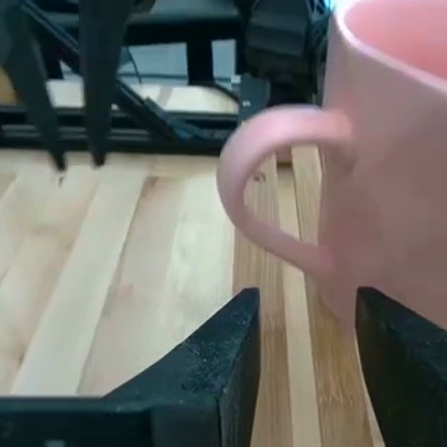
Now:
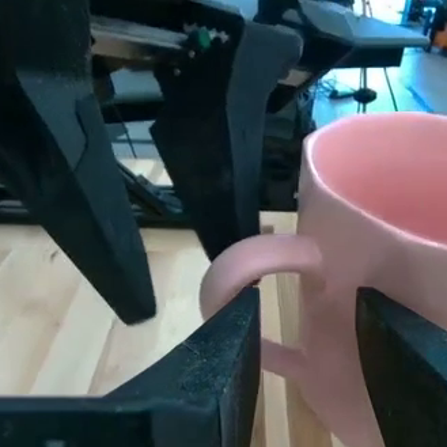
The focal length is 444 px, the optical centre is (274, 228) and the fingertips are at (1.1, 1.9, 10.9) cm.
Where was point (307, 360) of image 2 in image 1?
[328, 258]
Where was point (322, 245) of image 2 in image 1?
[352, 114]
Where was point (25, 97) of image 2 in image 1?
out of view
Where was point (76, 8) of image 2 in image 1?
out of view
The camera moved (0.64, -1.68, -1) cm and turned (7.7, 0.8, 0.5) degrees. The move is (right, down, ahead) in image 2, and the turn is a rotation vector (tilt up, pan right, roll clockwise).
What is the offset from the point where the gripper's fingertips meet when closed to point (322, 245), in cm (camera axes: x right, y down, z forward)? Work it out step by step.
Match in image 1: (352, 114)
Lens distortion: small
Without the rotation = (352, 114) rotated by (-7.7, -0.8, -0.5) degrees = (343, 175)
Shift in y = 175 - 245 = -70 px
Pixels from centre = 175 - 228 = -53 px
Depth = (focal length * move down - pixels from centre * move ahead) / shift = (444 * (-1.68) - (-53) * (-1)) / (-70) = (-745.92 - 53) / (-70) = -798.92 / (-70) = 11.4 cm
Right of the camera = (x - centre x) * depth / focal length = (322 - 274) * 11.4 / 444 = 1.2 cm
Down from the camera = (y - centre y) * depth / focal length = (245 - 228) * 11.4 / 444 = 0.4 cm
From the fingertips = (right, down, depth) - fingertips = (1.2, 0.4, 11.4) - (1.1, 1.9, 10.9) = (0.1, -1.5, 0.5) cm
Would closing now pinch that exact spot? maybe
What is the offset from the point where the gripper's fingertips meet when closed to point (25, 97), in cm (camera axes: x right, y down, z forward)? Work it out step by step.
Match in image 1: out of view, so can't triangulate
Depth by eye ≈ 9.8 cm
Right of the camera = (x - centre x) * depth / focal length = (25 - 274) * 9.8 / 444 = -5.5 cm
Down from the camera = (y - centre y) * depth / focal length = (97 - 228) * 9.8 / 444 = -2.9 cm
From the fingertips = (right, down, depth) - fingertips = (-5.5, -2.9, 9.8) - (1.1, 1.9, 10.9) = (-6.6, -4.8, -1.1) cm
Would closing now pinch that exact spot? no
